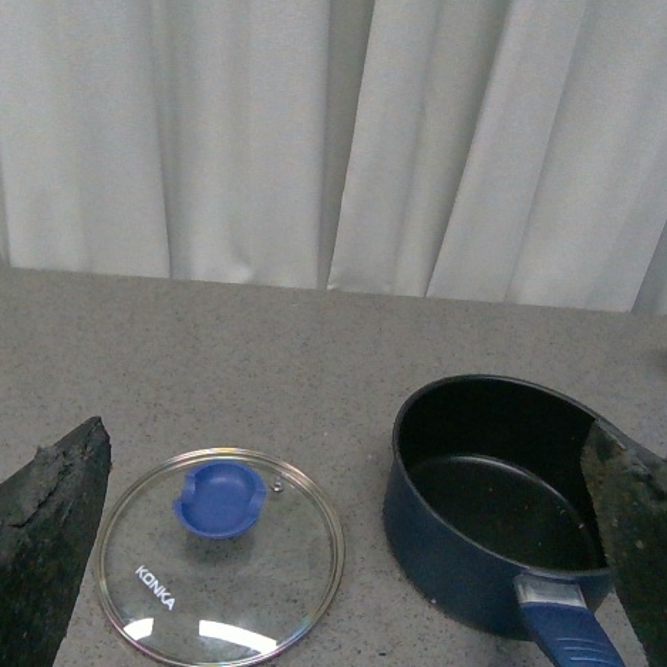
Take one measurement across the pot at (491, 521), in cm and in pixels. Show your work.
True size ≈ 17.7 cm
Edge pixels: (479, 375), (507, 635)
Apparent size = √((507 - 479)² + (635 - 375)²) = 262 px
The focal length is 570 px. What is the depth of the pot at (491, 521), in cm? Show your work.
Distance from the camera = focal length × true size / apparent size = 570 × 17.7 / 262 = 38.5 cm
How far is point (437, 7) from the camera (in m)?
0.538
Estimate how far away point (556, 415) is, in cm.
42.4
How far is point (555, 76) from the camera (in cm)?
55.9
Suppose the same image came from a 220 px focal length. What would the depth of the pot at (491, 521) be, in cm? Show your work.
Distance from the camera = focal length × true size / apparent size = 220 × 17.7 / 262 = 14.9 cm
